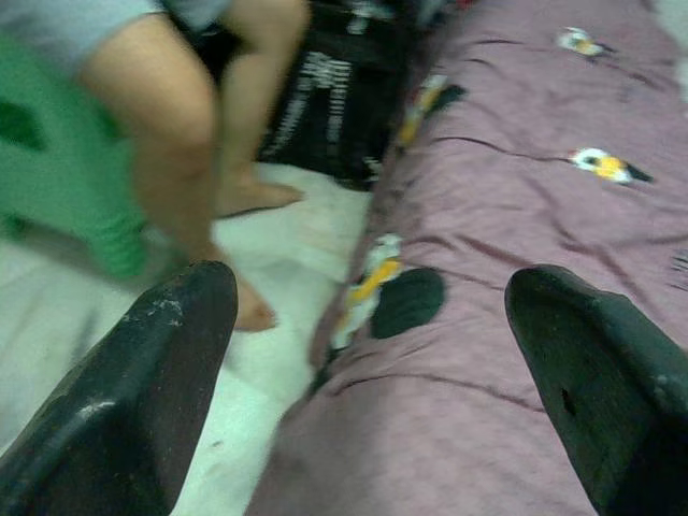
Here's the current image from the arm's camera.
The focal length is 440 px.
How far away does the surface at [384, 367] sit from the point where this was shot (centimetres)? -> Approximately 42.3 cm.
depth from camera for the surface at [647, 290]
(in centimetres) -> Approximately 50.4 cm.
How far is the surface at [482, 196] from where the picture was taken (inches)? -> Approximately 23.1 in.
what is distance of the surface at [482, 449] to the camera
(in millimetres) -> Approximately 348 mm.
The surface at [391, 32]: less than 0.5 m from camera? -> No.
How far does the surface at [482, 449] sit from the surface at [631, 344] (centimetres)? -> Approximately 32.3 cm.
